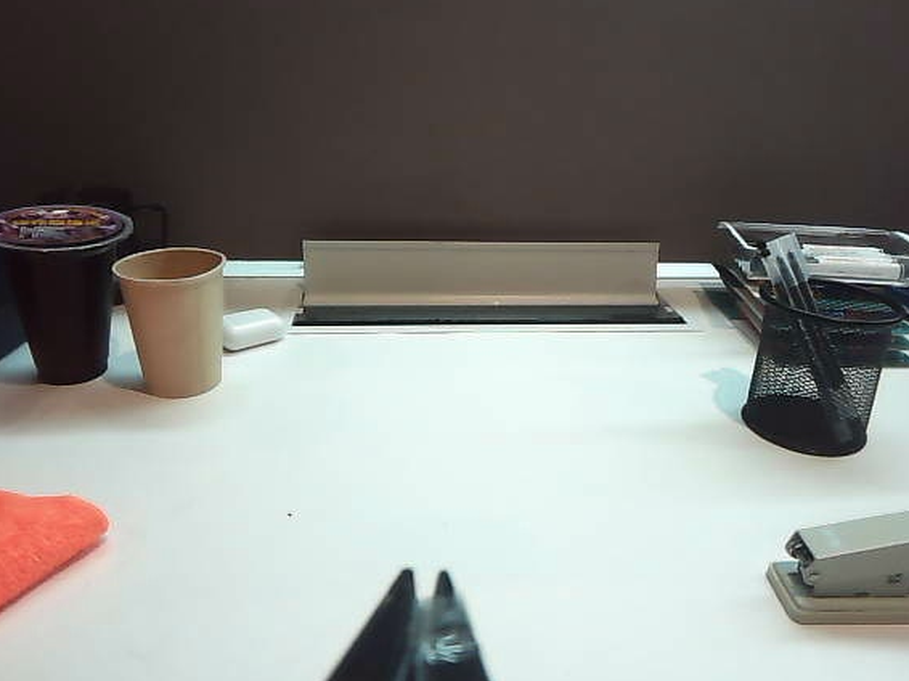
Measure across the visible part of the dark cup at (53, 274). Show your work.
Physical size ~ 13.2 cm
Opposite edges: (53, 206), (53, 384)
Size in pixels = 384 - 206 = 178 px
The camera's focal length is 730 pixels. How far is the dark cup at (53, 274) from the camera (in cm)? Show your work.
Depth = focal length * physical size / size in pixels = 730 * 13.2 / 178 = 54.1 cm
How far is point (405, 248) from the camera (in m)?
0.739
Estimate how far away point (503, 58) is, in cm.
71.7
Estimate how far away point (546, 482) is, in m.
0.449
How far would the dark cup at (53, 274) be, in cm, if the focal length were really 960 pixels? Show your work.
Depth = focal length * physical size / size in pixels = 960 * 13.2 / 178 = 71.2 cm
